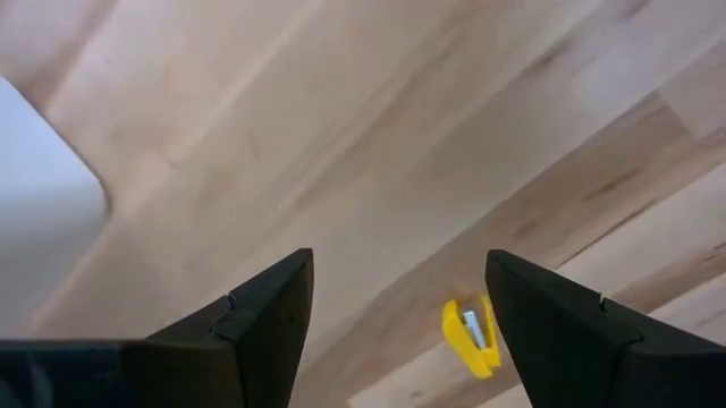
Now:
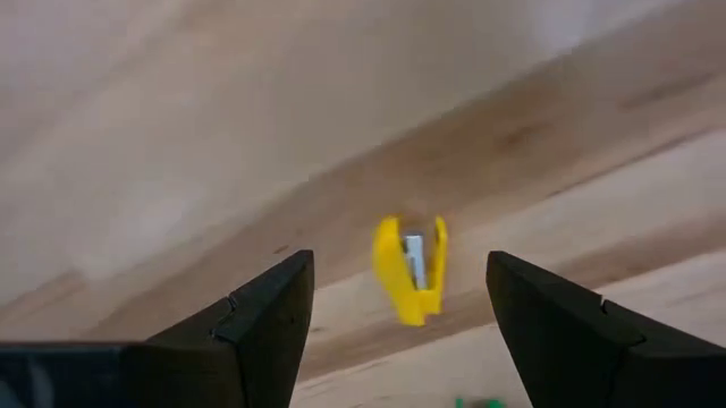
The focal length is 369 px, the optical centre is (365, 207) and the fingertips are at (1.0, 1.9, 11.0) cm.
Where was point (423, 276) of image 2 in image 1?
[482, 338]
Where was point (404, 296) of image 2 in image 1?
[472, 356]
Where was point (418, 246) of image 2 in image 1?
[472, 318]
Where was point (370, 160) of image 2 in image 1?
[428, 264]
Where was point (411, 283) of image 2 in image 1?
[474, 346]
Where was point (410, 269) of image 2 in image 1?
[471, 335]
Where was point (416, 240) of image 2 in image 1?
[471, 315]
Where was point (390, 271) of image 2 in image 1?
[458, 339]
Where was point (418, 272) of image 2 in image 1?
[477, 336]
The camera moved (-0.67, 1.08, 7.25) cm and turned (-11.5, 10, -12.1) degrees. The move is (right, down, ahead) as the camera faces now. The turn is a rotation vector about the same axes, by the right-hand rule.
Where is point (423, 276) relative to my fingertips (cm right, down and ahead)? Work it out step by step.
Match in image 1: (482, 338)
Lens distortion: small
Without the rotation = (482, 338) rotated by (11.5, -10, 12.1) degrees = (391, 270)
Parallax in x = 391 − 423 = -32 px
Pixels from centre = 391 − 365 = 26 px
Depth = (focal length × move right − pixels from centre × move ahead) / parallax = (369 × (-0.67) − 26 × 7.25) / (-32) = (-247.23 − 188.5) / (-32) = -435.73 / (-32) = 13.6 cm
Right of the camera = (x − centre x) × depth / focal length = (423 − 365) × 13.6 / 369 = 2.1 cm
Down from the camera = (y − centre y) × depth / focal length = (276 − 207) × 13.6 / 369 = 2.5 cm
Offset = (right, down, depth) − fingertips = (2.1, 2.5, 13.6) − (1.0, 1.9, 11.0) = (1.1, 0.6, 2.6) cm
Between the fingers? no
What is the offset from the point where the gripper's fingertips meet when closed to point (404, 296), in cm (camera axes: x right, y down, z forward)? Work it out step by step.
Match in image 1: (472, 356)
Lens distortion: small
Without the rotation = (472, 356) rotated by (11.5, -10, 12.1) degrees = (378, 284)
Parallax in x = 378 − 404 = -26 px
Pixels from centre = 378 − 365 = 13 px
Depth = (focal length × move right − pixels from centre × move ahead) / parallax = (369 × (-0.67) − 13 × 7.25) / (-26) = (-247.23 − 94.25) / (-26) = -341.48 / (-26) = 13.1 cm
Right of the camera = (x − centre x) × depth / focal length = (404 − 365) × 13.1 / 369 = 1.4 cm
Down from the camera = (y − centre y) × depth / focal length = (296 − 207) × 13.1 / 369 = 3.2 cm
Offset = (right, down, depth) − fingertips = (1.4, 3.2, 13.1) − (1.0, 1.9, 11.0) = (0.4, 1.3, 2.1) cm
Between the fingers? no
